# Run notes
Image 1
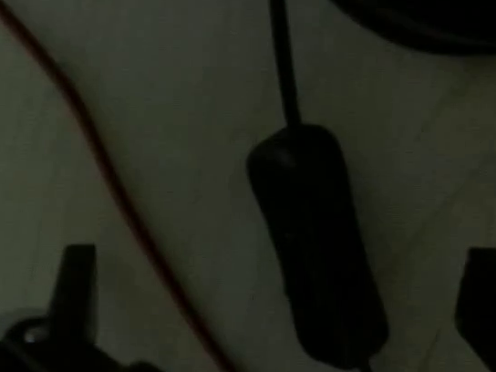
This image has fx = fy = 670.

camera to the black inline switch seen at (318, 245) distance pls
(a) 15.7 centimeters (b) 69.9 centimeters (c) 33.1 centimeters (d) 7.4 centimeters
(a)
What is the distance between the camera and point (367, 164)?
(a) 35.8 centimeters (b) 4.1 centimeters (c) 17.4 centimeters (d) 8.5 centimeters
(c)
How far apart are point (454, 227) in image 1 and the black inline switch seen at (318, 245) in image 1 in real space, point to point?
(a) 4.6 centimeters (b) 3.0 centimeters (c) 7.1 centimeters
(a)
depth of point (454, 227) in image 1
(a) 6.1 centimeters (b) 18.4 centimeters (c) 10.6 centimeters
(b)
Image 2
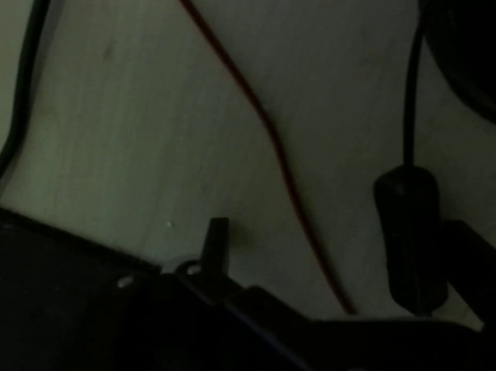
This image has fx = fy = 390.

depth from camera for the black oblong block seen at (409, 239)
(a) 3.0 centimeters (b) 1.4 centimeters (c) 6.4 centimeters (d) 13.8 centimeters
(d)
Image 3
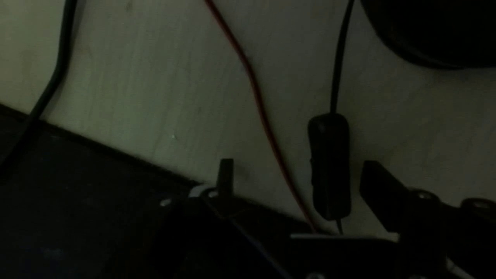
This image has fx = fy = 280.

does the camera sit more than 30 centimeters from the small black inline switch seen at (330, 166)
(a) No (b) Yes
(a)
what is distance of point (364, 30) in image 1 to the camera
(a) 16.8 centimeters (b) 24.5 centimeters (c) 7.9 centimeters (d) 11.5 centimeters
(a)
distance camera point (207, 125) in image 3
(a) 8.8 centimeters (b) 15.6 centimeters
(b)
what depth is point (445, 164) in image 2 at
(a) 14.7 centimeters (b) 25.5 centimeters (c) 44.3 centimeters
(a)
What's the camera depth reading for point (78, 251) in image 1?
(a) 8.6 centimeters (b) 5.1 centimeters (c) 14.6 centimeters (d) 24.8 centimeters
(c)
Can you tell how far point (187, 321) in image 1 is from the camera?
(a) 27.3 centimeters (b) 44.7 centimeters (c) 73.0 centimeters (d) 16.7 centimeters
(d)
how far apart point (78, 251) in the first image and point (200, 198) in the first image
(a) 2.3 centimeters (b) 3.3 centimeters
(b)
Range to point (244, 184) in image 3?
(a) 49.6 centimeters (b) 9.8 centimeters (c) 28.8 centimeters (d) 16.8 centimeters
(d)
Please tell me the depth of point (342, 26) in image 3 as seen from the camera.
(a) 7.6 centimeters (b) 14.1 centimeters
(b)
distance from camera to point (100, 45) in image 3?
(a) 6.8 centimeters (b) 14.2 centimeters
(b)
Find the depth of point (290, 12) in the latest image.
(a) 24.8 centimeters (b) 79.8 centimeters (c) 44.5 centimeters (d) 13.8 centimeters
(d)
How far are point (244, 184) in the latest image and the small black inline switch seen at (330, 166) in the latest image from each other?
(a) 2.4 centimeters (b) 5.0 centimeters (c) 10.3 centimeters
(b)
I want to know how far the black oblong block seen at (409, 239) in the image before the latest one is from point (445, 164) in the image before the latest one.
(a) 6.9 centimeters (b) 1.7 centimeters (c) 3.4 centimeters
(c)
